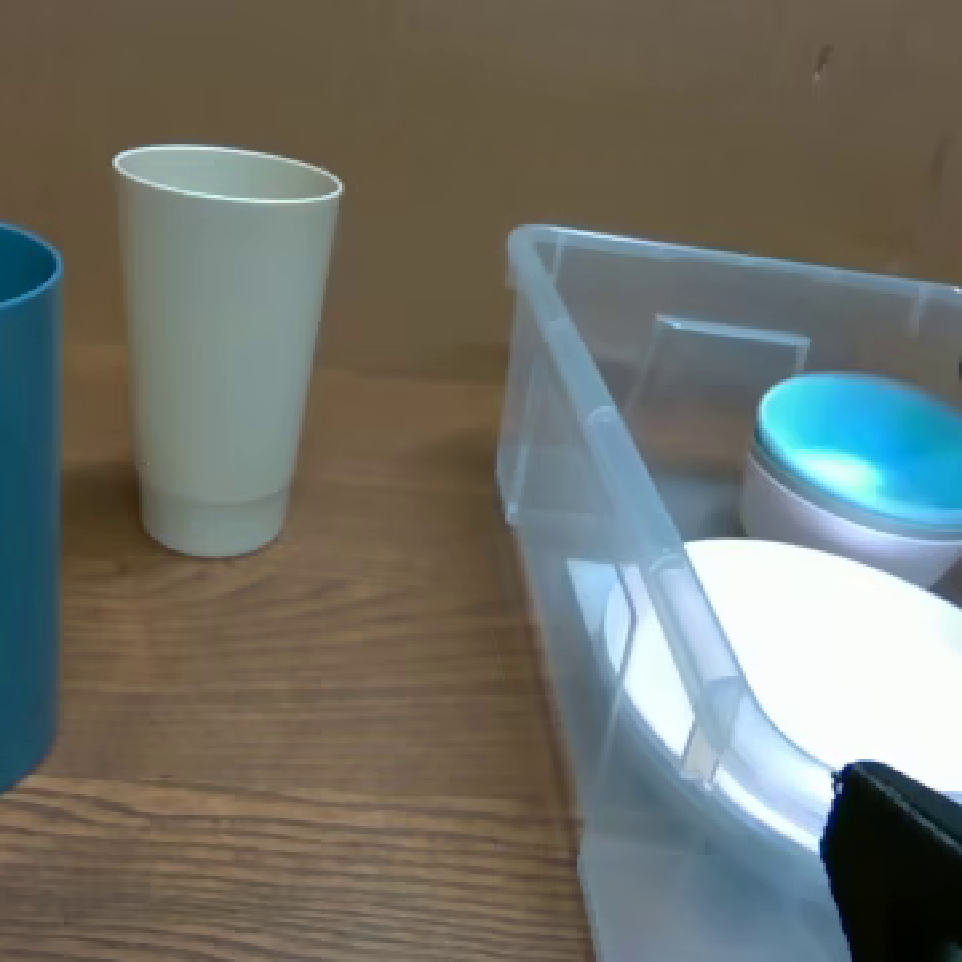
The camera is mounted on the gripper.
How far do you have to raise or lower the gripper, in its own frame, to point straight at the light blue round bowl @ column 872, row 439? Go 10.0 centimeters down.
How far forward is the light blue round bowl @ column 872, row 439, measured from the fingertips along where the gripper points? Approximately 33.3 centimeters.
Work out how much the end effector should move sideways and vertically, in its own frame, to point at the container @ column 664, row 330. The gripper should go 14.2 centimeters to the right and 6.5 centimeters down.
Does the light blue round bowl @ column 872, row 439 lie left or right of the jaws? Looks like right.
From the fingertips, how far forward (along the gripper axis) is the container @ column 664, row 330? The container @ column 664, row 330 is 40.5 centimeters ahead.
